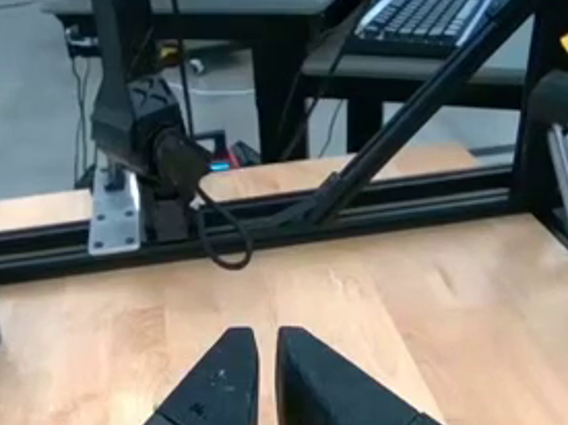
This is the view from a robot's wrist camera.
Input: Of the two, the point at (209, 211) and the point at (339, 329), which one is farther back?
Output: the point at (209, 211)
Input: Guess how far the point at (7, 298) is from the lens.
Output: 60.4 centimetres
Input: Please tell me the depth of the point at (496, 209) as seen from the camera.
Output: 69.5 centimetres
